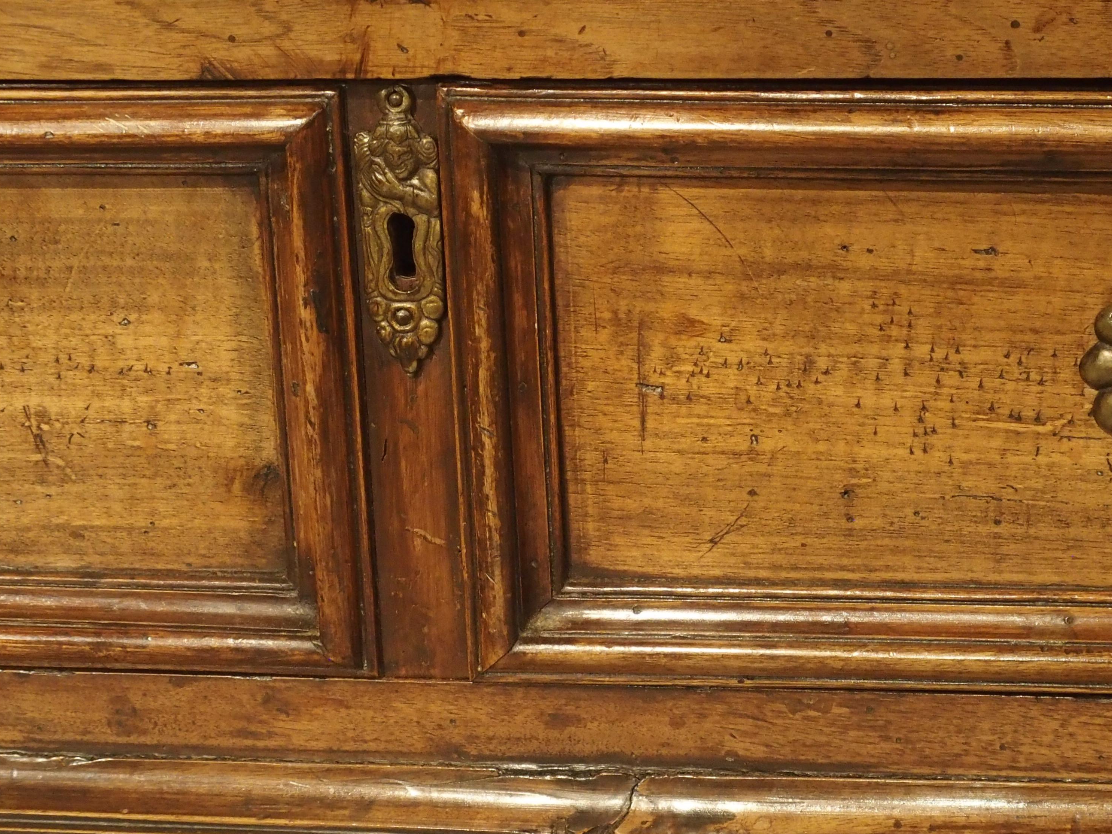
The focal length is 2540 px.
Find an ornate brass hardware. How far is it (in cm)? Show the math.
Location: (402, 231)
Opposite edges: (393, 85), (411, 373)
Span in pixels = √((411 - 393)² + (373 - 85)²) = 289 px
Actual span ≈ 9.5 cm
Distance = focal length × actual span / span in pixels = 2540 × 9.5 / 289 = 83.5 cm
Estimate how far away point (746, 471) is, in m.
0.854
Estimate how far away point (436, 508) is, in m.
0.867
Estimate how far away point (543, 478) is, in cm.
86.0
